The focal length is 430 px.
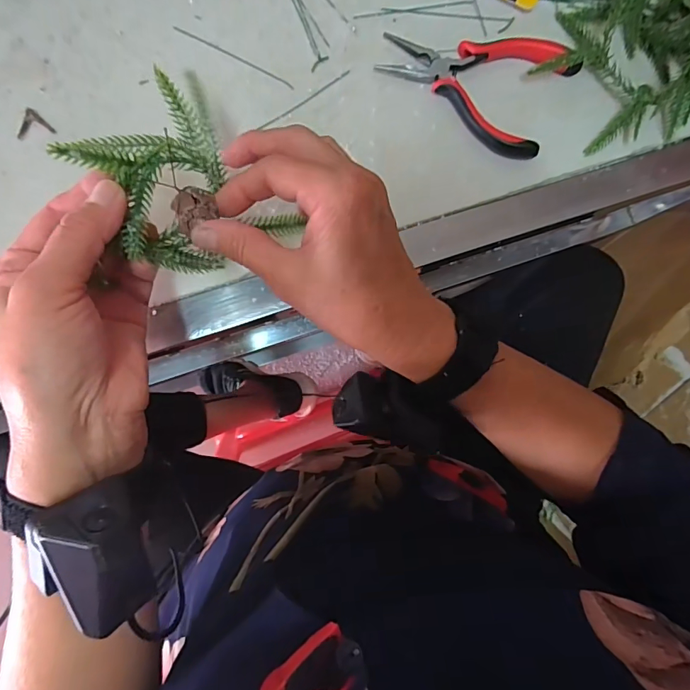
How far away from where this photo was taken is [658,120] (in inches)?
12.36

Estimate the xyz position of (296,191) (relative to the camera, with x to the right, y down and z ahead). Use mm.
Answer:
(-23, -71, 202)

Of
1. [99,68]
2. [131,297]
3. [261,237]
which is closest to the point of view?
[261,237]

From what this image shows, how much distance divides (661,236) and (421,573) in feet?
2.465

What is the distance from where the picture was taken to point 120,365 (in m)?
0.205

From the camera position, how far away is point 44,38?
0.294 meters

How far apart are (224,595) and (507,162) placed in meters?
0.341

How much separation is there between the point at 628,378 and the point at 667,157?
14.74 inches

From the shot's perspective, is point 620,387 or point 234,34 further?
point 620,387

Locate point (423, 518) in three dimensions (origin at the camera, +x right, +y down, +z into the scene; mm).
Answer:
(53, 118, 295)

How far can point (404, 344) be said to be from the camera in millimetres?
213

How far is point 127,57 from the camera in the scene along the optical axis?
0.982ft

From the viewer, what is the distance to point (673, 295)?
642 millimetres

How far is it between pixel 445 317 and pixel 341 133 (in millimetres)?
166

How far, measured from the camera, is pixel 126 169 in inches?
8.00

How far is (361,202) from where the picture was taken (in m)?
0.195

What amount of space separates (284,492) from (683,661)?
25.3cm

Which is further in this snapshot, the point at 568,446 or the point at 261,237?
the point at 568,446

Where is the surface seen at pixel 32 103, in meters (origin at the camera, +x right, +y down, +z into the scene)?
(-0.208, -0.161, 0.290)

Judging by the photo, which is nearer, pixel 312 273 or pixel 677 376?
pixel 312 273

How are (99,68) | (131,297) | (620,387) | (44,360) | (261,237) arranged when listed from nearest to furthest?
1. (44,360)
2. (261,237)
3. (131,297)
4. (99,68)
5. (620,387)

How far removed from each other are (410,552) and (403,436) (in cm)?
9.0

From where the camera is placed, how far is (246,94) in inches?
11.97
